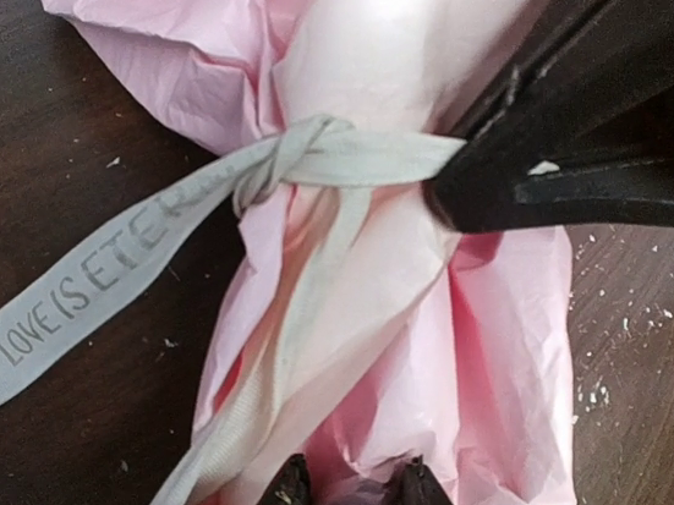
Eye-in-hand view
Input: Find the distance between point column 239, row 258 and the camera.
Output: 0.130 meters
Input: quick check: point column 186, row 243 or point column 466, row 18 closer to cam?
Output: point column 466, row 18
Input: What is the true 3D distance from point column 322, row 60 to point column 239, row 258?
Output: 0.074 meters
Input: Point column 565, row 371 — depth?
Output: 0.080 meters
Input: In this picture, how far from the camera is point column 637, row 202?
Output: 0.069 meters
